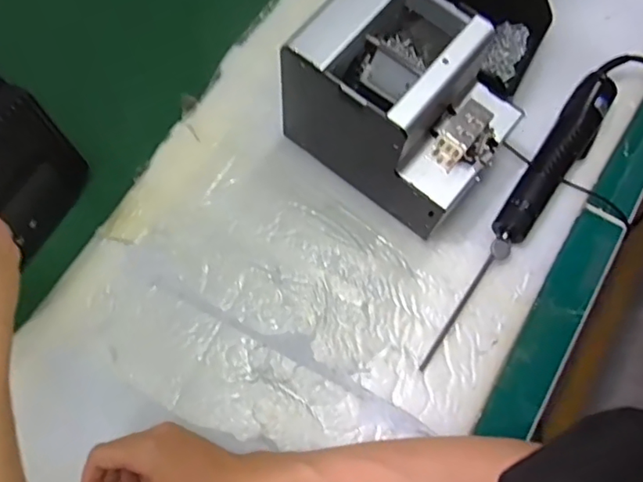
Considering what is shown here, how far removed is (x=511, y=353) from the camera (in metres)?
0.511

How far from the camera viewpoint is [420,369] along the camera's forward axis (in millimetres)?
496

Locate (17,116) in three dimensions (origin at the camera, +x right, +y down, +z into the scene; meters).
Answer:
(-0.260, -0.106, 0.472)

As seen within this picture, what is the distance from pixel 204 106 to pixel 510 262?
0.345 meters

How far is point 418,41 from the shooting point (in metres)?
0.524

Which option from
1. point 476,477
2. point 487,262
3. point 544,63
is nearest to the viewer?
point 476,477

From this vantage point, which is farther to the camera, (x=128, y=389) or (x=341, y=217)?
(x=341, y=217)

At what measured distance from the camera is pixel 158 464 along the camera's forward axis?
402mm

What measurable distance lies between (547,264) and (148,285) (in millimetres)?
381

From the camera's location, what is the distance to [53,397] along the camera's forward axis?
460mm

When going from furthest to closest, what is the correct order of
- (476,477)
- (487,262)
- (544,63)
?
(544,63) > (487,262) > (476,477)

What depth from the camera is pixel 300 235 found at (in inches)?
20.94

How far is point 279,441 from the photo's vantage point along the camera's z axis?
1.542ft

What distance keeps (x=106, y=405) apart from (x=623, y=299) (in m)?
1.209

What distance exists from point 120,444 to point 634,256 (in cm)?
128.9

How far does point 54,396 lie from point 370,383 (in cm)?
27.2

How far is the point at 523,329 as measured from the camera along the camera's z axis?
0.517 m

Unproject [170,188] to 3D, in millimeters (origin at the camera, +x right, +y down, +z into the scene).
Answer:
(-150, -51, 548)

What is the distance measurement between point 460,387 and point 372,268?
13.3 cm

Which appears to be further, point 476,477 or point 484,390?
point 484,390

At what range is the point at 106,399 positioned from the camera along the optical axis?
0.471 metres

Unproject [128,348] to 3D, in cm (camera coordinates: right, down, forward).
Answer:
(-17.3, 9.7, 49.0)

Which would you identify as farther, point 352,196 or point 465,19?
point 352,196
